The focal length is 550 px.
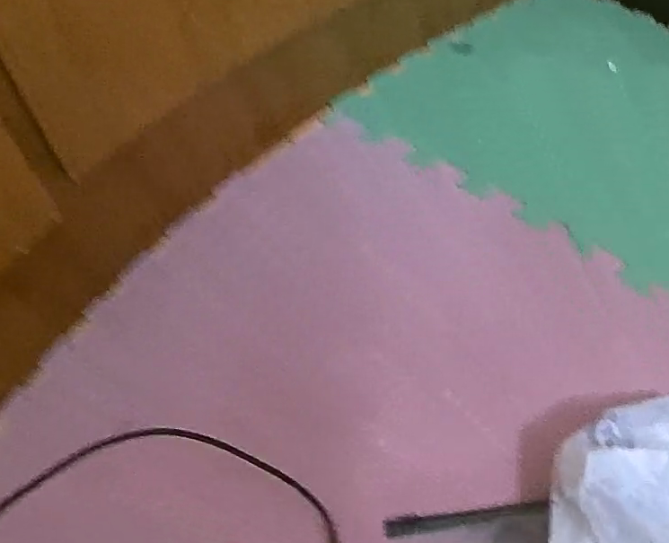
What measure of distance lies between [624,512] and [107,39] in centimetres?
41.9

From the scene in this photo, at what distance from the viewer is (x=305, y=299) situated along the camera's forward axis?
0.43 metres

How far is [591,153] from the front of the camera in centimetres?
50.9

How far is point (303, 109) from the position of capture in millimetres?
543

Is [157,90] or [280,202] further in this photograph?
[280,202]

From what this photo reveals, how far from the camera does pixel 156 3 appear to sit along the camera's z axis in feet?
1.08

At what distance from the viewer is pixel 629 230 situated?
0.44 m

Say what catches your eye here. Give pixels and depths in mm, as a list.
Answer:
- white bag (664, 517): 243 mm

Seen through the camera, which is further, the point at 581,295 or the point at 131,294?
the point at 131,294

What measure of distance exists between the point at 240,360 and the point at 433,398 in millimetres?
146

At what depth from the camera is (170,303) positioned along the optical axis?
1.471ft

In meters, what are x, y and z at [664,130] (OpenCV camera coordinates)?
(0.359, -0.183, 0.533)

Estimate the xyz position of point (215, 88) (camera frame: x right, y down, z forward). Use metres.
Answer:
(-0.096, -0.153, 0.427)

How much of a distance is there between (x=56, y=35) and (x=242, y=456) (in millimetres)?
306

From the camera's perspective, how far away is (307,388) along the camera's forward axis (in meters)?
0.39

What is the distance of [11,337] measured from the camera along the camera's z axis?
1.261ft

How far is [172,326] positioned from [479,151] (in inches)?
12.71
